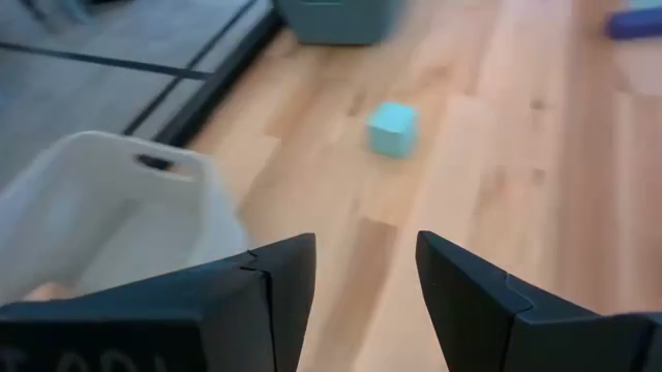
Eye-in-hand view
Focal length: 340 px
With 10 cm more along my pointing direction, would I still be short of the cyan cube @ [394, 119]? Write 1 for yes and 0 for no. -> 1
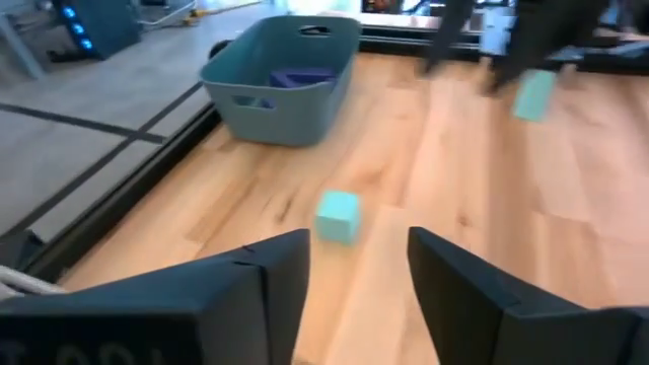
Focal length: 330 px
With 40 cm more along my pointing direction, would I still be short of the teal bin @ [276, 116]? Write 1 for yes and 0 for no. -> 0
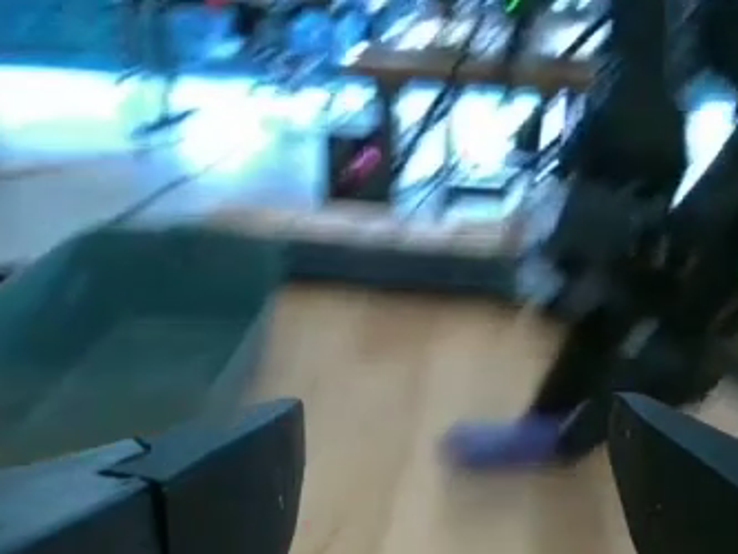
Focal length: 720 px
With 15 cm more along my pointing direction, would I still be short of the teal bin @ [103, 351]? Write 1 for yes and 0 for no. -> 1
